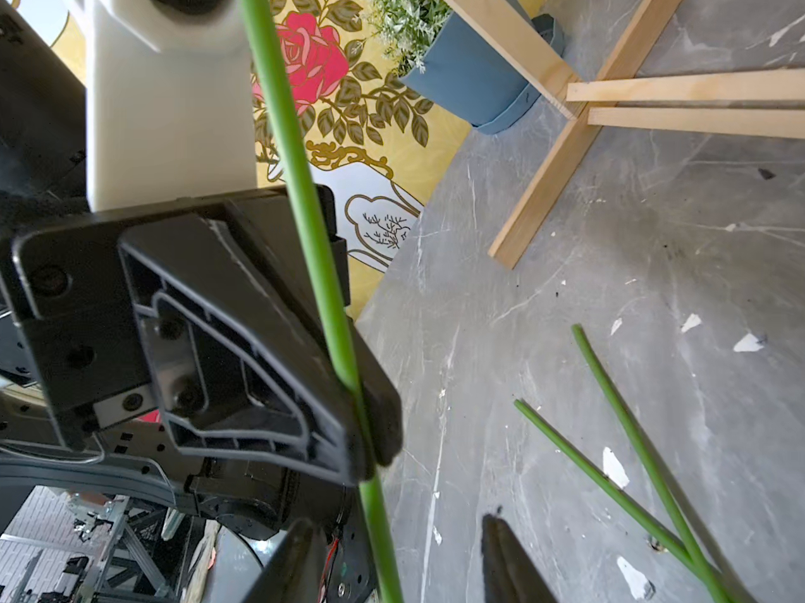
[request] 80 mm forward along the gripper axis — would that still leave it short of the green flower stem at pixel 702,570? Answer yes or no.
[reply] No
[request] In image terms, is the green flower stem at pixel 702,570 left of the end effector? Answer yes or no.
[reply] No
